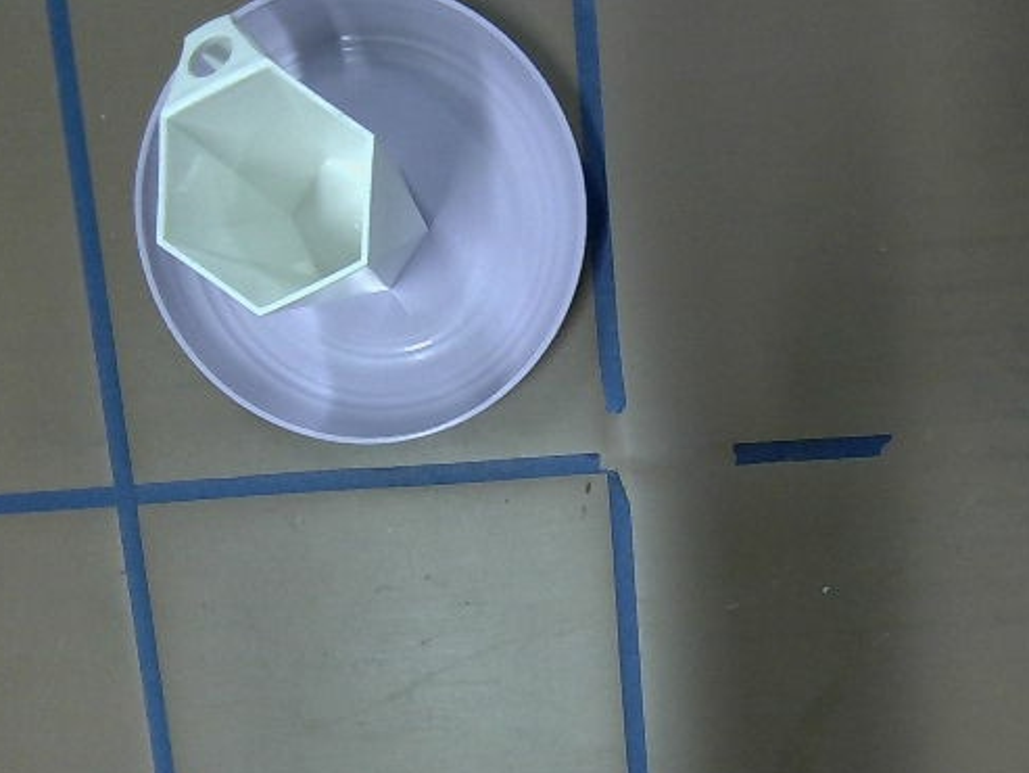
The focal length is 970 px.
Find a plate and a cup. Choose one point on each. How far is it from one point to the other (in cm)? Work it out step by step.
Plate: at (431, 341), depth ≈ 45.1 cm
Cup: at (264, 184), depth ≈ 41.3 cm
Gap in the image plane ≈ 8.9 cm
Depth gap = 45.1 − 41.3 = 3.8 cm
Distance = √(gap in the image plane² + depth gap²) = √(8.9² + 3.8²) = 9.7 cm
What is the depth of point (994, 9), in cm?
42.8
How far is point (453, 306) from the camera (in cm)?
44.8
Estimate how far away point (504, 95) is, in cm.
42.8
